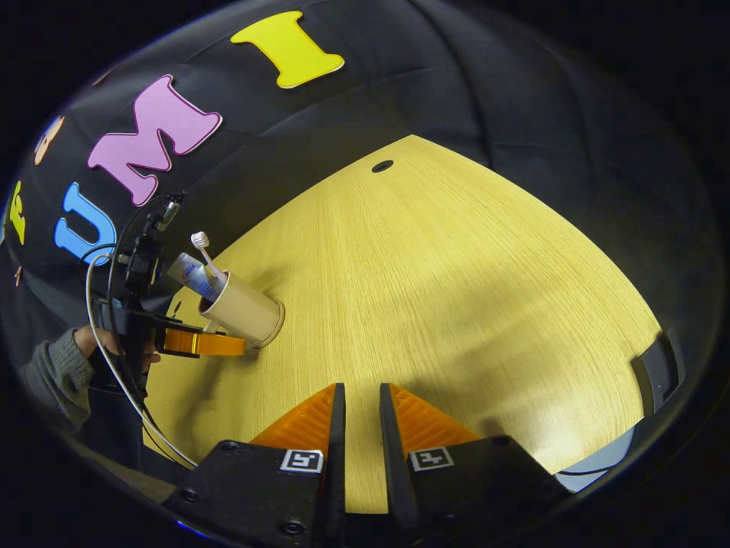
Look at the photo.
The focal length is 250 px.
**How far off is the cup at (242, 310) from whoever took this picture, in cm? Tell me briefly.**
27 centimetres or so.

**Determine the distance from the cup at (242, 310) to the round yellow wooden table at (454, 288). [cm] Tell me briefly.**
Roughly 25 centimetres in a straight line.

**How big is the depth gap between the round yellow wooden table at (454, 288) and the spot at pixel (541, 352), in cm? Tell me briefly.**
Just about 8 centimetres.

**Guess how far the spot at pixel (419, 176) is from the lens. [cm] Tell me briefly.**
I'd estimate 37 centimetres.

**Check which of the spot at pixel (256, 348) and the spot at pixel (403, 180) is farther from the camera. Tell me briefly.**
Probably the spot at pixel (403, 180).

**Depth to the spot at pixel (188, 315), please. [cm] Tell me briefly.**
Roughly 55 centimetres from the viewpoint.

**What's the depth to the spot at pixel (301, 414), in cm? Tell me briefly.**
Its depth is about 10 centimetres.

